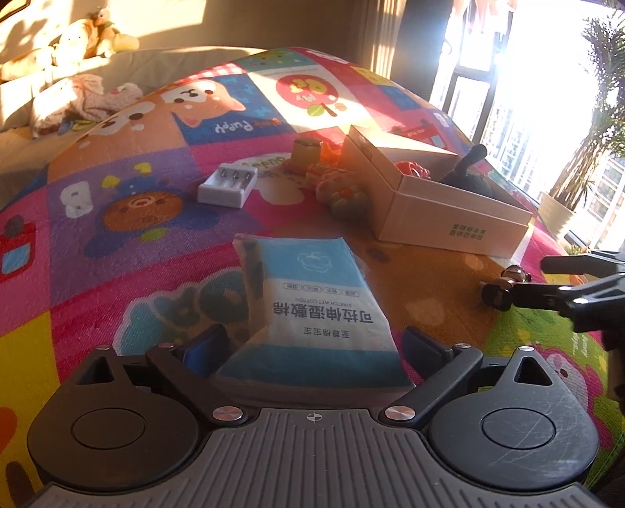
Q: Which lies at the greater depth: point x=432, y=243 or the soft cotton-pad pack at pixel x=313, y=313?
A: point x=432, y=243
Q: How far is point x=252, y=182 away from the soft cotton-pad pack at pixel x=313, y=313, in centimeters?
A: 22.6 cm
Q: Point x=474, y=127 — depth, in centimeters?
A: 259.8 cm
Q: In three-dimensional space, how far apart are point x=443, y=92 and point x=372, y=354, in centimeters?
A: 381.3 cm
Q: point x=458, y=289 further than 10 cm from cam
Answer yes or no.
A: yes
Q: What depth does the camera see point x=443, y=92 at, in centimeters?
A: 290.6 cm
